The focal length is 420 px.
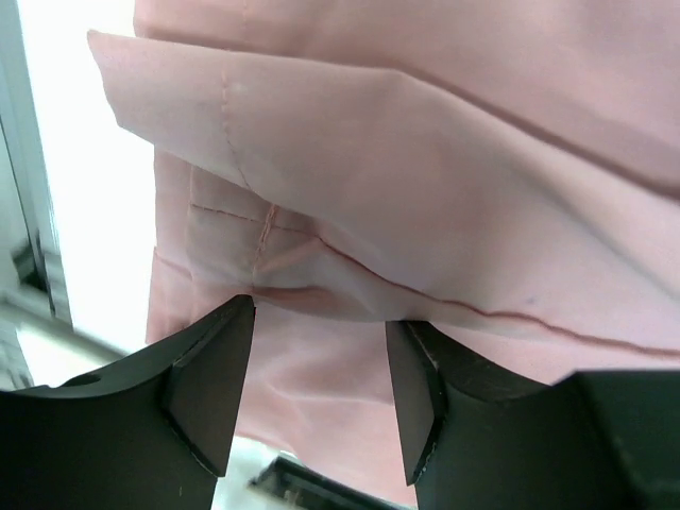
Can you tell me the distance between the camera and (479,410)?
2.03 inches

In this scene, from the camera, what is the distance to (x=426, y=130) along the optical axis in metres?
0.102

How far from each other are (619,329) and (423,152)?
0.270 feet

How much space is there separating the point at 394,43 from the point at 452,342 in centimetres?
7.0

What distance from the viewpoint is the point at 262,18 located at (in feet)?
0.318

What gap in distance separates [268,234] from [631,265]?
105mm

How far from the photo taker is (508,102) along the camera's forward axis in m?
0.093

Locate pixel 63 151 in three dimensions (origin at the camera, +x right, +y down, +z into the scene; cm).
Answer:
(-9.8, -3.9, 15.0)

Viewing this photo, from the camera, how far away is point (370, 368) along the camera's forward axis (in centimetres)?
16.9

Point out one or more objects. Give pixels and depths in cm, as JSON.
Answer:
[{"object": "hem", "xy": [319, 266], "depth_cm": 13.9}]

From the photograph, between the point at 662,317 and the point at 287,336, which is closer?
the point at 662,317

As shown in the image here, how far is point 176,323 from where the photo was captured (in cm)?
18.2

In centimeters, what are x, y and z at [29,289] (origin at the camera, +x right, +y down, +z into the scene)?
(-22.1, 2.2, 30.1)

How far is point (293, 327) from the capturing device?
0.535 feet

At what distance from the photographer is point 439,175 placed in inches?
4.26

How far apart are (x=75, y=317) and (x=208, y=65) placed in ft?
0.642

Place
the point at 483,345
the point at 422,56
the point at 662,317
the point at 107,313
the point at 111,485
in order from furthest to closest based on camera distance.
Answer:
the point at 107,313
the point at 483,345
the point at 662,317
the point at 422,56
the point at 111,485

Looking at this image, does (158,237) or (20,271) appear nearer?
(158,237)
